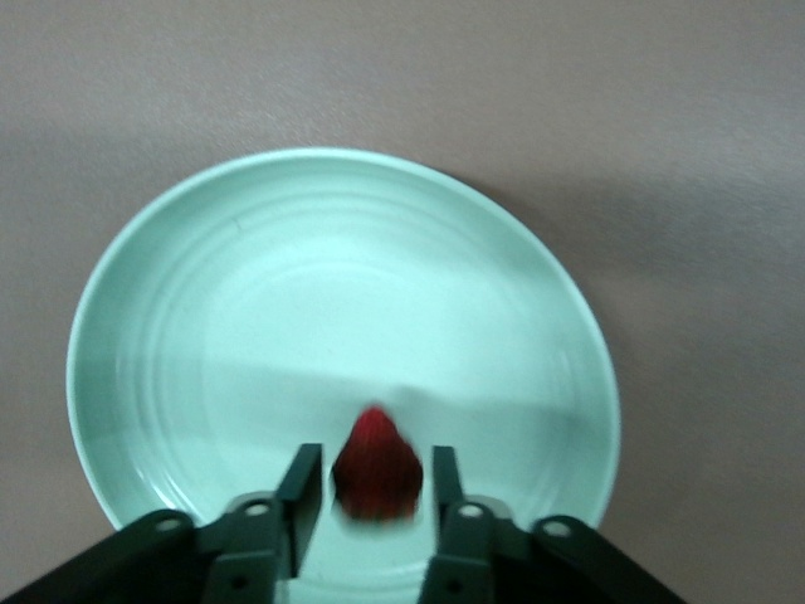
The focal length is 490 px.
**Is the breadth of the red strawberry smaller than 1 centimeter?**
No.

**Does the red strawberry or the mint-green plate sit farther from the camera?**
The mint-green plate sits farther back.

